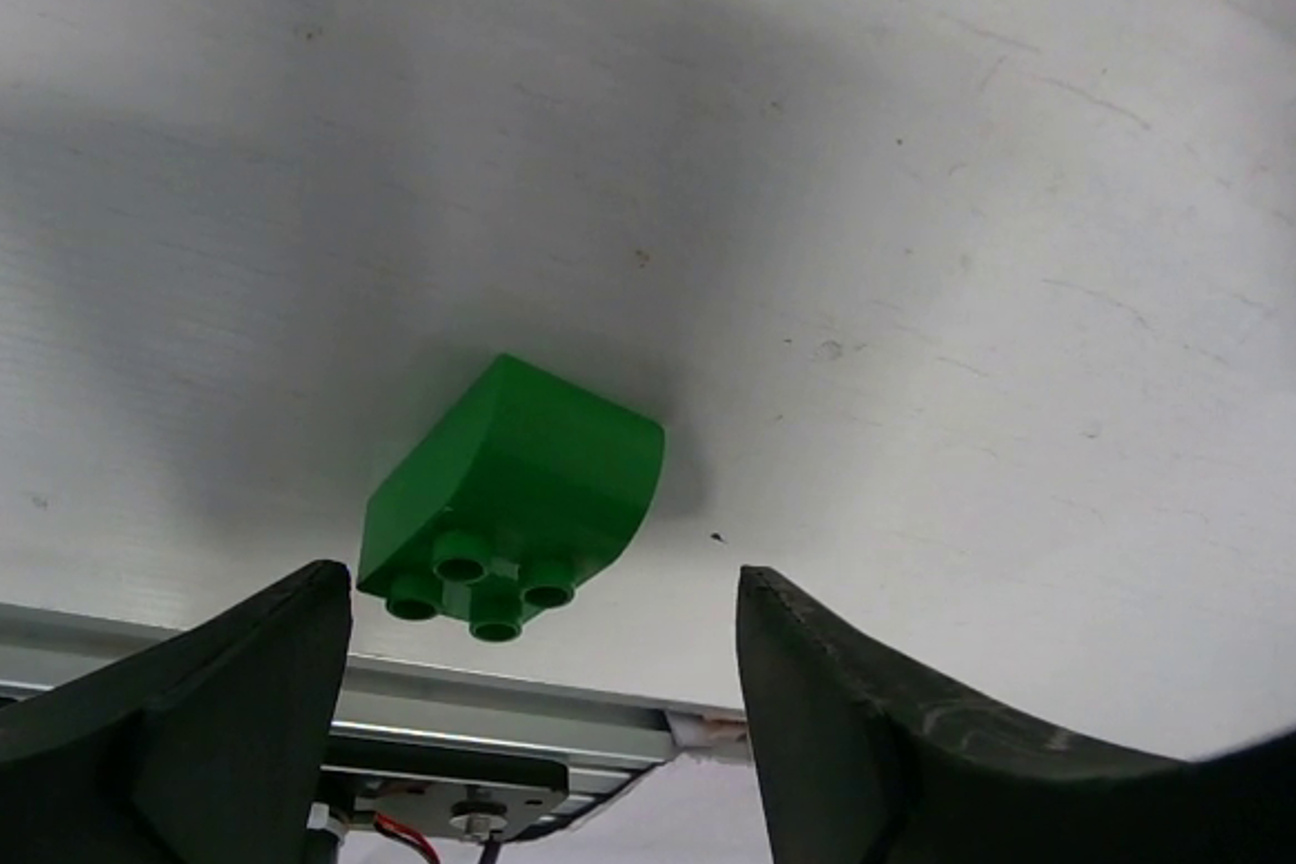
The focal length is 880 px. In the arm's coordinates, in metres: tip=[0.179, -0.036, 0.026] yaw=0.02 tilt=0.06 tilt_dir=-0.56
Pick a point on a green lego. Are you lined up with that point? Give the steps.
Green lego: at (525, 494)
Spot straight below the gripper: (538, 584)
Error right in the picture ≈ -0.002 m
Error up in the picture ≈ 0.023 m
Picture right, in the arm's axes = (cos(yaw), sin(yaw)) = (cos(0.02), sin(0.02)) = (1.000, 0.020)
Picture up, in the arm's axes = (-sin(yaw), cos(yaw)) = (-0.020, 1.000)
Move = error right × picture right + error up × picture up = -0.002 × (1.000, 0.020) + 0.023 × (-0.020, 1.000) = (-0.002, 0.023) m
New position = tip + move = (0.179, -0.036) + (-0.002, 0.023) = (0.177, -0.013) m
Length of the move = √((-0.002)² + 0.023²) = 0.023 m
Lined up (within 0.02 m)? 0.023 ≥ 0.02, so no
